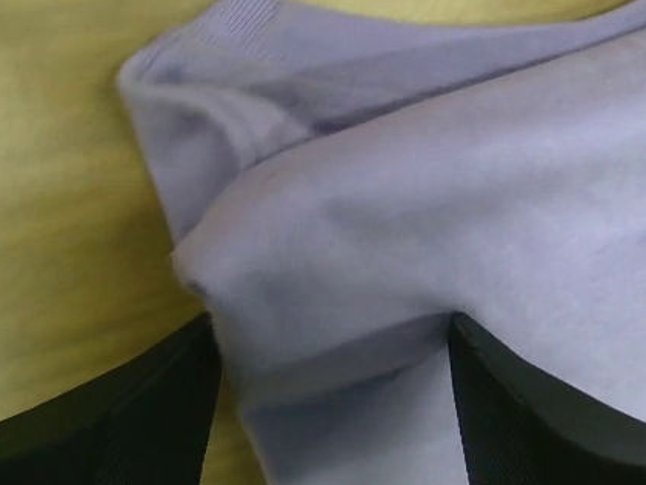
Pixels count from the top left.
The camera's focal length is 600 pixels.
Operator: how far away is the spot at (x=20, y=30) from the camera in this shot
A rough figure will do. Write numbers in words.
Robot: thirteen centimetres
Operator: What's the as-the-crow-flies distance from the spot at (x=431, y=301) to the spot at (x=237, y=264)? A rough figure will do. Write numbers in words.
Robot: five centimetres
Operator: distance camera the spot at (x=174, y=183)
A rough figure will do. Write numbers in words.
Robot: fourteen centimetres
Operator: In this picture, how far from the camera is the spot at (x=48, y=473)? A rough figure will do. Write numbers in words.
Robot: seven centimetres
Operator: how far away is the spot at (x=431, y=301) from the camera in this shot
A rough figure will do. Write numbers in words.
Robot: fifteen centimetres
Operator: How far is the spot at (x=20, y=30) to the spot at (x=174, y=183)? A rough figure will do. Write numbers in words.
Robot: four centimetres
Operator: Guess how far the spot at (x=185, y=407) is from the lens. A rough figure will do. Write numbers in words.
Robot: twelve centimetres
